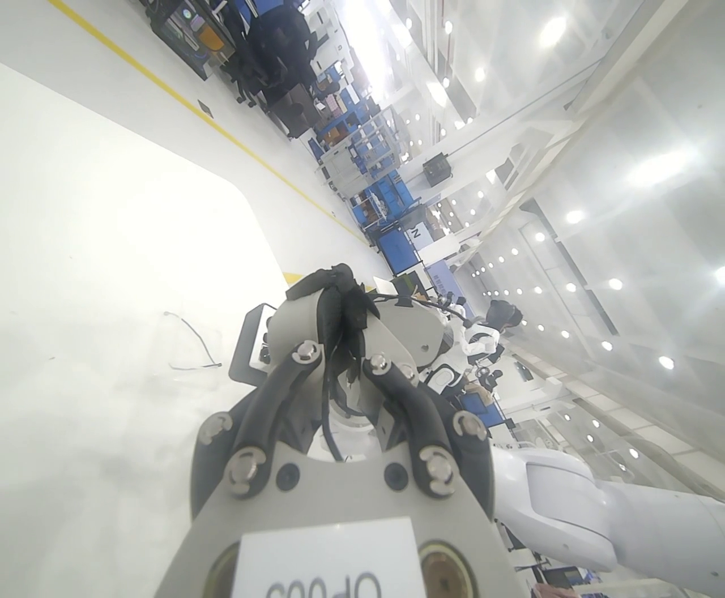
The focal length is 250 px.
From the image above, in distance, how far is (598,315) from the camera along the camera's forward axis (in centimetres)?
495.5

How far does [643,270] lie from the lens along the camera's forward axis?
383.7cm

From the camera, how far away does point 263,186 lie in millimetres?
2517

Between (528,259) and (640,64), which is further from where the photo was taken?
(528,259)

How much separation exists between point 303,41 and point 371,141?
2405 millimetres

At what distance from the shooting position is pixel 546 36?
3.868 metres

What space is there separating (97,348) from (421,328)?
1.024 ft

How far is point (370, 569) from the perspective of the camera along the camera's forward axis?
0.152ft

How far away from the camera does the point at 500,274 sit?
652.9cm

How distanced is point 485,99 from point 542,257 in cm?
354.9

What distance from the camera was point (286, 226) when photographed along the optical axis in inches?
102.86

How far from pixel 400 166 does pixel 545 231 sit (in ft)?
11.120

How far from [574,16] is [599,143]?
1822mm

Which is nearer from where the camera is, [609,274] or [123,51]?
[123,51]

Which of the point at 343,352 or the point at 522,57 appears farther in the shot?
the point at 522,57

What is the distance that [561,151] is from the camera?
452.3 centimetres

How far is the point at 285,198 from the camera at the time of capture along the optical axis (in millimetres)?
2887

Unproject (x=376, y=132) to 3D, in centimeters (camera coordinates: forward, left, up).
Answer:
(513.2, -56.4, 333.7)

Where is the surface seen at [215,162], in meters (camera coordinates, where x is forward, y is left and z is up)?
(1.953, 1.028, 1.038)

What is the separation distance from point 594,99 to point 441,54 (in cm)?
314.0

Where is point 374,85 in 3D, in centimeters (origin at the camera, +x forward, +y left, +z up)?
(538.7, -54.4, 450.3)

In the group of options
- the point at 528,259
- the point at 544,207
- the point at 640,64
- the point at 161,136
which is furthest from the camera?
the point at 528,259

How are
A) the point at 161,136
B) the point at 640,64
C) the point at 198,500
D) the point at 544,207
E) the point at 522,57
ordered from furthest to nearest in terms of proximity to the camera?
the point at 544,207 > the point at 522,57 > the point at 640,64 > the point at 161,136 > the point at 198,500
